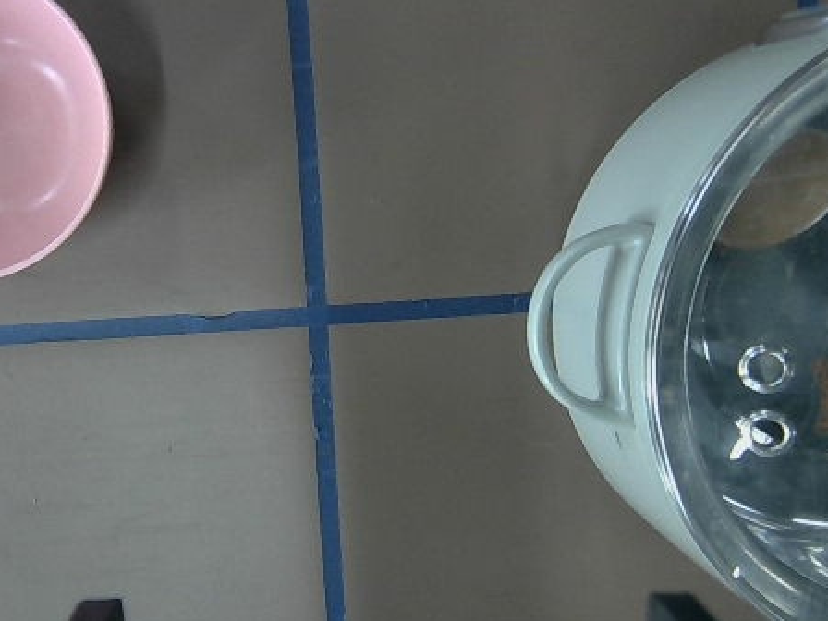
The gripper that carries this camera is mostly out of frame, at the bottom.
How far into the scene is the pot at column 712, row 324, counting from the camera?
0.385 meters

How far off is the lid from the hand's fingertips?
0.299 meters

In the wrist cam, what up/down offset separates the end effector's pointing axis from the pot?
Up 0.027 meters

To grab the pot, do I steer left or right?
Right

